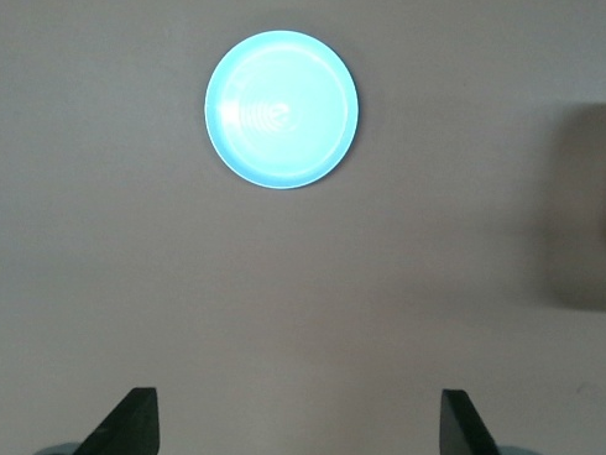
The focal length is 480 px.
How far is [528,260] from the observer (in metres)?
0.589

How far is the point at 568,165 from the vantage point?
56.8 cm

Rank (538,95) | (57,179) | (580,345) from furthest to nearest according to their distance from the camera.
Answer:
1. (57,179)
2. (580,345)
3. (538,95)

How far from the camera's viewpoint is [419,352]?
2.038 ft

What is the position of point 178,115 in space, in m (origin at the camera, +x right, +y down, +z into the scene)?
(-0.155, -0.140, 0.610)

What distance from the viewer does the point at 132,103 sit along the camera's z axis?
2.016 ft

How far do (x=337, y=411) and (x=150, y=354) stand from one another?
0.873 feet

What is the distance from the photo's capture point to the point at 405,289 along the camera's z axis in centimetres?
61.1

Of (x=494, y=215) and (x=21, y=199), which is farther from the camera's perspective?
(x=21, y=199)

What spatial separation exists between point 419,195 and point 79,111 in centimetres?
44.3

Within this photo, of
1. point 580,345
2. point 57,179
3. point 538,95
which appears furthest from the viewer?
point 57,179

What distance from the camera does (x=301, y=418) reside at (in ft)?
2.138

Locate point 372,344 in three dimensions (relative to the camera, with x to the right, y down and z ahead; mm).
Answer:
(93, 154, 626)

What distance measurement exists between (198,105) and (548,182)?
443 mm

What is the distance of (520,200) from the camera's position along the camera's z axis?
58.0 centimetres

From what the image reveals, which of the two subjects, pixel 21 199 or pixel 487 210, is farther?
pixel 21 199

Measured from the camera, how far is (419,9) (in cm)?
56.1

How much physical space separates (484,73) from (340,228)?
0.255 metres

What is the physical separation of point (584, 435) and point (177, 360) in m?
0.558

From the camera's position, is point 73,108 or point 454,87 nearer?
point 454,87

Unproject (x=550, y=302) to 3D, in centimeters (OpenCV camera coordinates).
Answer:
(31.8, 9.6, 59.3)

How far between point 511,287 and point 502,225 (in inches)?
3.20

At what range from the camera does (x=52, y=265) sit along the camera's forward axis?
65.7 centimetres
